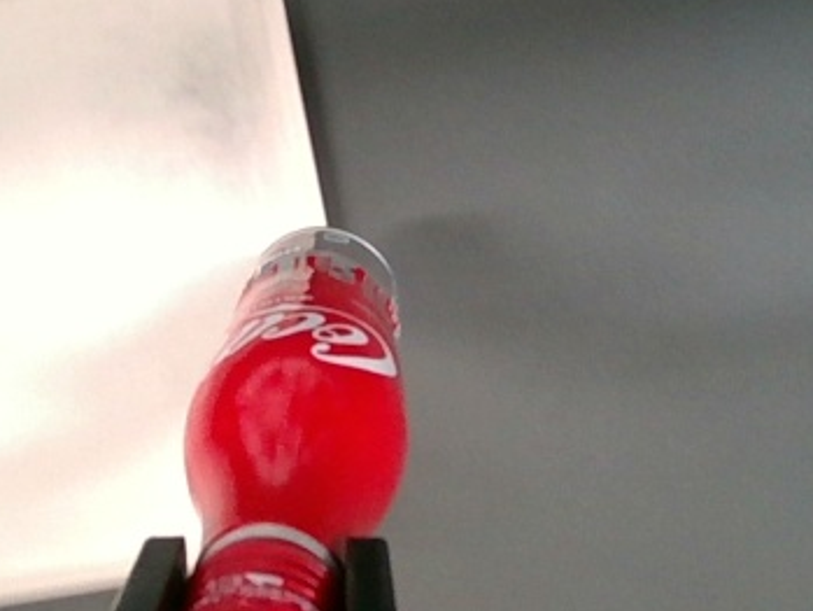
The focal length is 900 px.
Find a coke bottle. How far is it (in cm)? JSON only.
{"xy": [294, 432], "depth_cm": 17.9}
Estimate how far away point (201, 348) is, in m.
0.393
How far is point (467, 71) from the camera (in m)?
0.371
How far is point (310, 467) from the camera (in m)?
0.173
